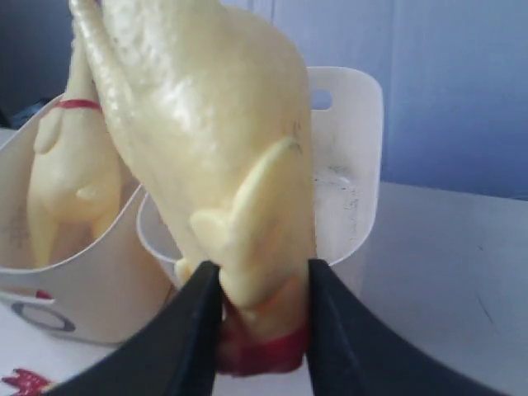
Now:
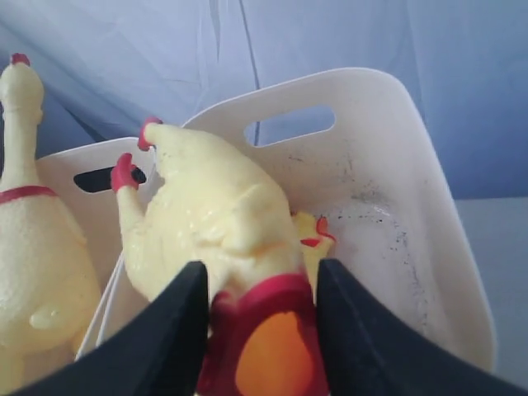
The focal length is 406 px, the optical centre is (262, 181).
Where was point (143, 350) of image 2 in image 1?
on the gripper
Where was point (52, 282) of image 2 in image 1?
[96, 171]
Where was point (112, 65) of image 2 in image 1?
hidden
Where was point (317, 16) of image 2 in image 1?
[332, 23]
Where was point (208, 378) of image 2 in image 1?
on the gripper
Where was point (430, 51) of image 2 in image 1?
[411, 71]
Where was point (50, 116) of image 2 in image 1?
hidden
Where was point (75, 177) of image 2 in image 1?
hidden
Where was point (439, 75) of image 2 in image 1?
[414, 91]
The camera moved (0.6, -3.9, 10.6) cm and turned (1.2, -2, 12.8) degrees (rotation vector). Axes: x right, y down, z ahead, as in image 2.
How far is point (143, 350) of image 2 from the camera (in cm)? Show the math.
In image 1: it moves with the camera, so can't triangulate
Estimated depth ≈ 7.3 cm
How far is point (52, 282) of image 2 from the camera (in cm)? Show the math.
In image 1: (96, 171)
Lens distortion: small
Corrected for the turn = (96, 171) rotated by (-1.2, 2, -12.8) degrees = (115, 214)
Disparity in y = 214 - 282 = -68 px
Pixels from centre = 214 - 181 = 33 px
Depth = (focal length * move down - pixels from centre * move ahead) / disparity = (406 * (-3.9) - 33 * 10.6) / (-68) = (-1583.4 - 349.8) / (-68) = -1933.2 / (-68) = 28.4 cm
